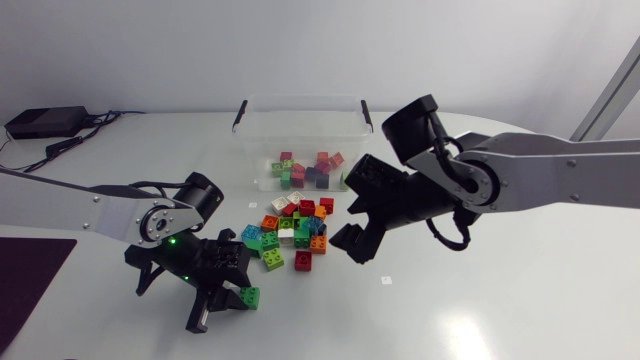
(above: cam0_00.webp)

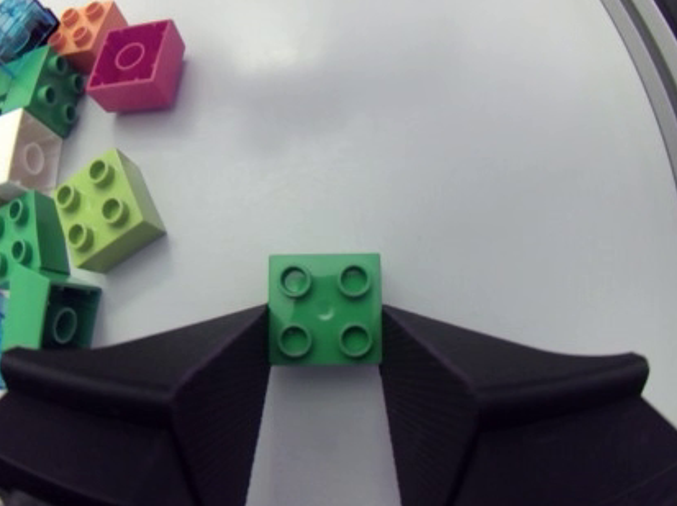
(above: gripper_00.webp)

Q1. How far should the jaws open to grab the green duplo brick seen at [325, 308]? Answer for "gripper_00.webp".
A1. about 32 mm

